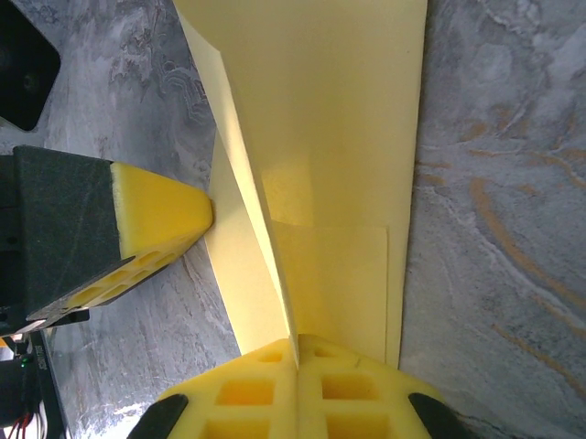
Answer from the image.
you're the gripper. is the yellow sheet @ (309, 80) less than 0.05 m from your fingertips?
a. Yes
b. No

b. No

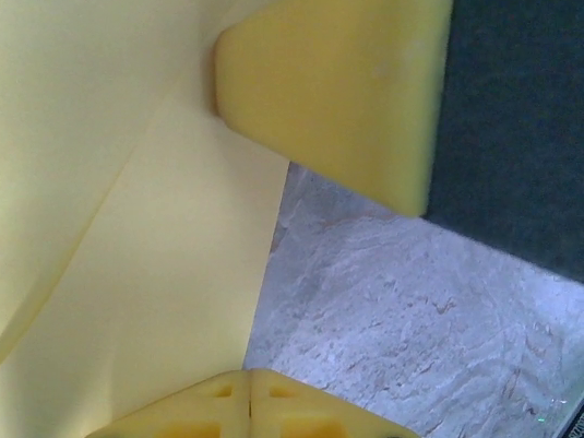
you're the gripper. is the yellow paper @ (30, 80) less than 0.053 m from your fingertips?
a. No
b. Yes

a. No

